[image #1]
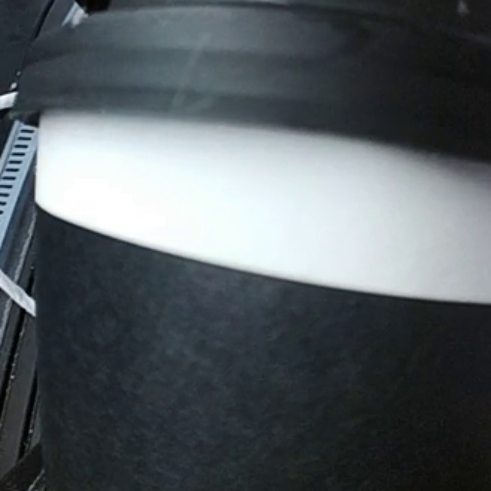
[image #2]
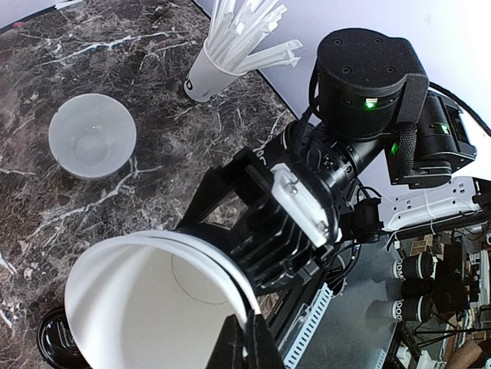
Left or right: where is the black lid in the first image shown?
Right

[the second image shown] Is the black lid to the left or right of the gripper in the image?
Left

